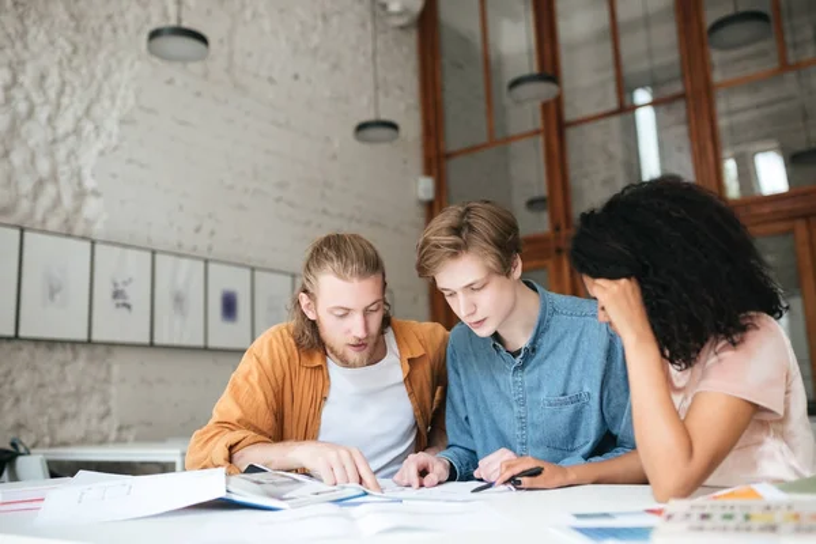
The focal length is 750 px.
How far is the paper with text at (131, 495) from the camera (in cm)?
115.8
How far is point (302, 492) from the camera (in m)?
1.271
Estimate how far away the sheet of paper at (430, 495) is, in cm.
136.3
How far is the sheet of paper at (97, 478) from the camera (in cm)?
156.5
